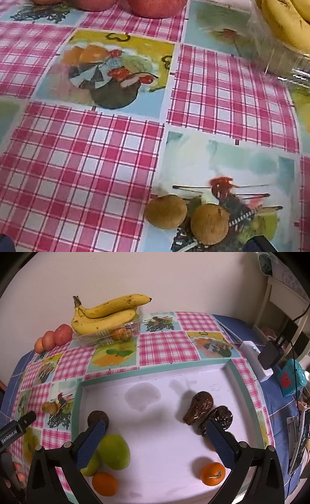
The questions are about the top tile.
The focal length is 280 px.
| the surface at column 129, row 37 z-depth (centimeters) | 30 |
| depth reading for the surface at column 56, row 74 (centimeters) | 25 |
| measured depth of the surface at column 298, row 125 (centimeters) | 24 |
| depth at the surface at column 281, row 201 (centimeters) | 20 |
| the surface at column 129, row 37–the surface at column 281, row 201 distance (centimeters) | 23 |
| farther one between the surface at column 204, row 248 and the surface at column 69, row 39 | surface at column 69, row 39 |
| viewer distance to the surface at column 159, row 80 (centimeters) | 26 |
